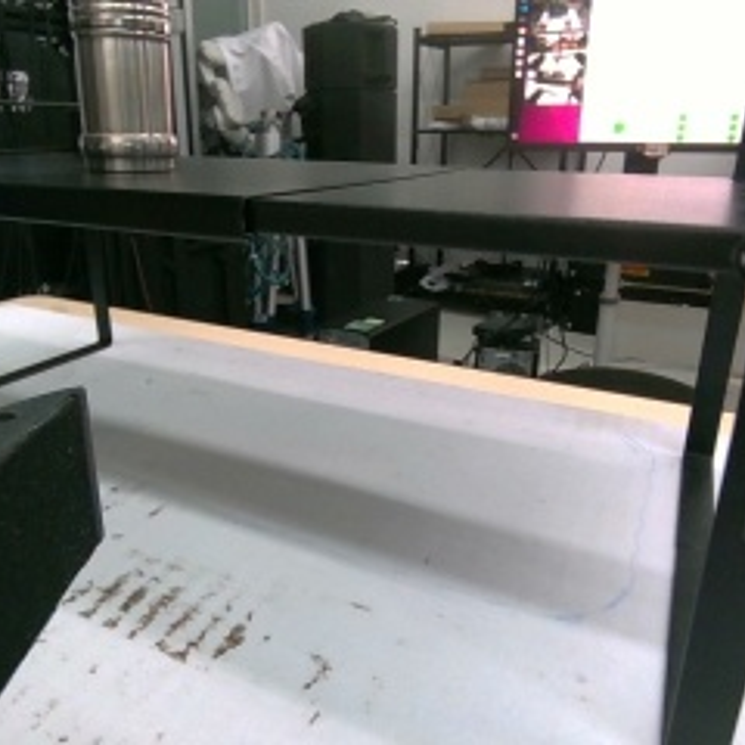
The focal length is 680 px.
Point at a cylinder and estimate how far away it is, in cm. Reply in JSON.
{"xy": [128, 113], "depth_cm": 28.8}
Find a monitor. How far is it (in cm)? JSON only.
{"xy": [641, 69], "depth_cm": 144.2}
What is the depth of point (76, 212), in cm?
22.6
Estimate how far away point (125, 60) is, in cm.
28.1
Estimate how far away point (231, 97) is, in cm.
259.8
